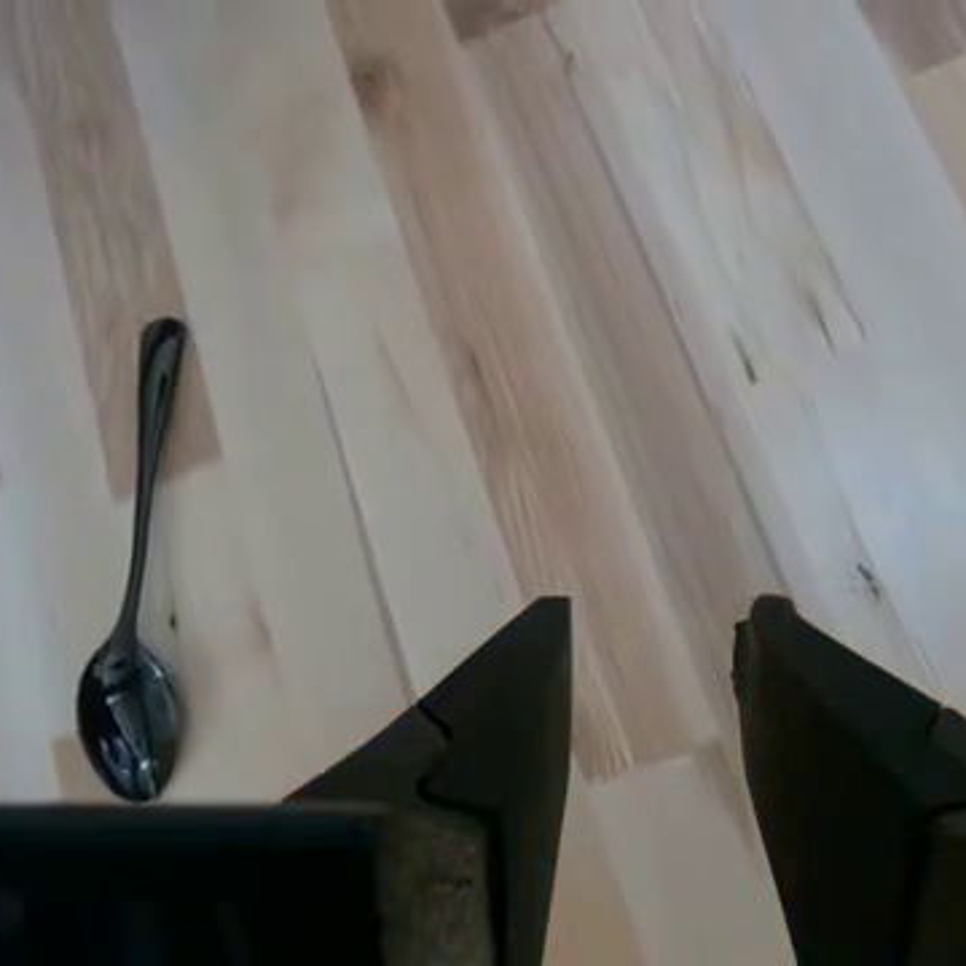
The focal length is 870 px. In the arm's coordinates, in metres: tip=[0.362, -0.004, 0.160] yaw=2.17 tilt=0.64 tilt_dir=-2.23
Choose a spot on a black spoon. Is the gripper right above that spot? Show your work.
Black spoon: at (127, 699)
Going straight down, the gripper lands at: (726, 679)
Error right in the picture: about -0.198 m
Error up in the picture: about -0.006 m
Picture right, in the arm's axes = (cos(yaw), sin(yaw)) = (cos(2.17), sin(2.17)) = (-0.564, 0.826)
Picture up, in the arm's axes = (-sin(yaw), cos(yaw)) = (-0.826, -0.564)
Move = error right * picture right + error up * picture up = -0.198 * (-0.564, 0.826) + (-0.006) * (-0.826, -0.564) = (0.117, -0.160) m
New position = tip + move = (0.362, -0.004) + (0.117, -0.160) = (0.479, -0.164) m
Distance to move = sqrt(0.117^2 + (-0.160)^2) = 0.198 m
Lined up (within 0.02 m)? 0.198 >= 0.02, so no
